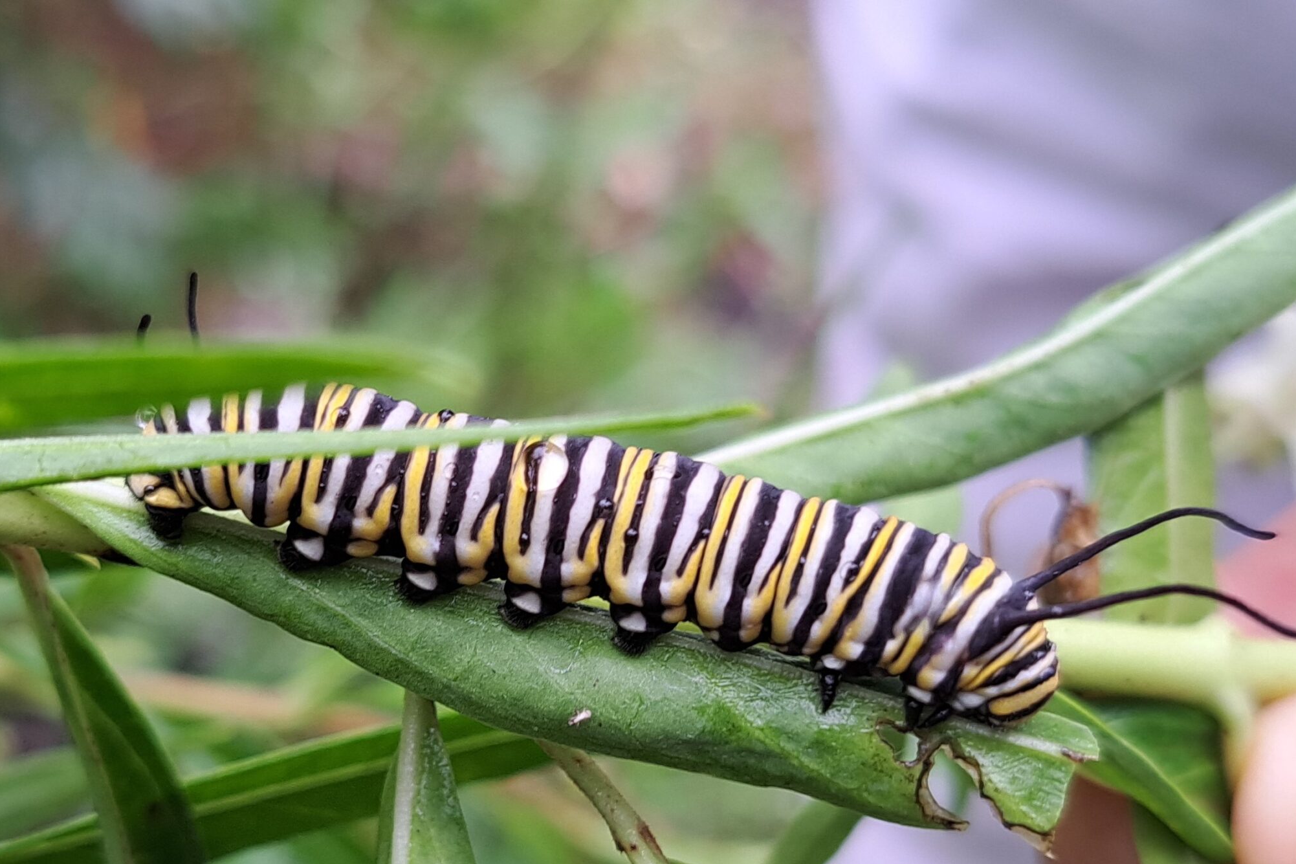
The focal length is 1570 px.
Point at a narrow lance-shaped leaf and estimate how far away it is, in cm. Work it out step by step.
Position in the image: (602, 685)
Edge pixels: (55, 494), (1057, 800)
Size in the image = √((1057 - 55)² + (800 - 494)²) = 1048 px
Real size ≈ 4.8 cm
Depth = focal length · real size / size in the image = 1570 · 4.8 / 1048 = 7.2 cm
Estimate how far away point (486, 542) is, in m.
0.081
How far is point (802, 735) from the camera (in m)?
0.071
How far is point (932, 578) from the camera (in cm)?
8.3
